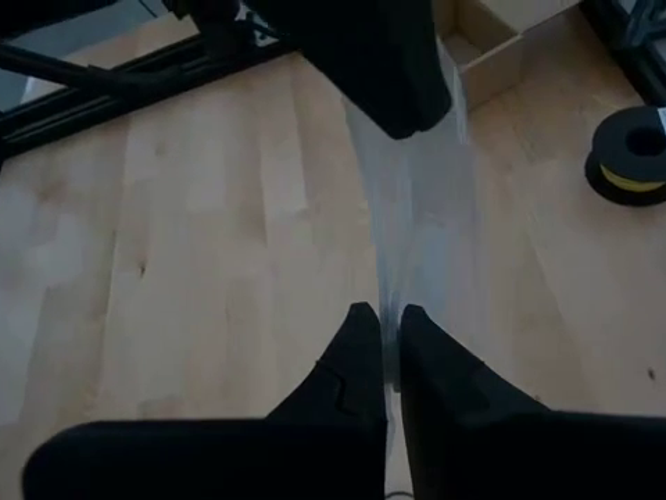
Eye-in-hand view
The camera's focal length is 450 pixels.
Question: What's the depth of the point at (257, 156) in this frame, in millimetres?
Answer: 470 mm

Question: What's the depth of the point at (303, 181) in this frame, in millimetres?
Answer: 436 mm

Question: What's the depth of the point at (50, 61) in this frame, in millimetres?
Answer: 512 mm

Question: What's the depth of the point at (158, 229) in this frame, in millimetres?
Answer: 465 mm

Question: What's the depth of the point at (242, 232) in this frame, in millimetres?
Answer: 430 mm

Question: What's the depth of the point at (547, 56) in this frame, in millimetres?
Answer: 419 mm

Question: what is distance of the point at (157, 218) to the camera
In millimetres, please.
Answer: 472 mm

